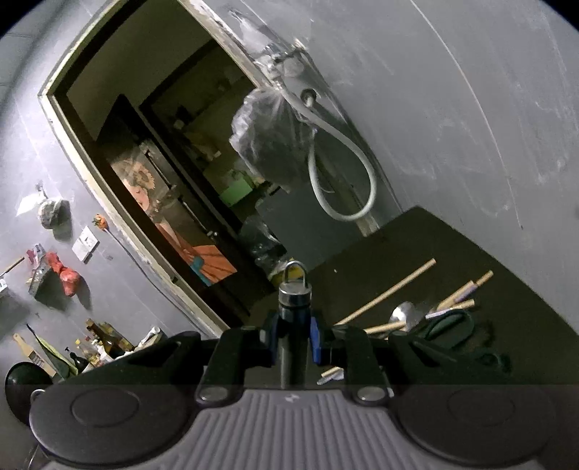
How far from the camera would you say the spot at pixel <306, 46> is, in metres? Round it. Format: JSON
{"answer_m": 0.47}

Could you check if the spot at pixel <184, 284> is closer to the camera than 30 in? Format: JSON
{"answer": false}

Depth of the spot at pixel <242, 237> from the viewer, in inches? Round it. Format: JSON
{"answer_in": 77}

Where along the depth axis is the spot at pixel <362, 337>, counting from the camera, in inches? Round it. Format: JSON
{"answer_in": 3}

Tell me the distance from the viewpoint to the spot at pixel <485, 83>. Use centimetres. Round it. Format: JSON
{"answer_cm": 13}

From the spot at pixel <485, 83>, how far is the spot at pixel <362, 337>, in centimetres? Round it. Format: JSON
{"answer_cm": 20}

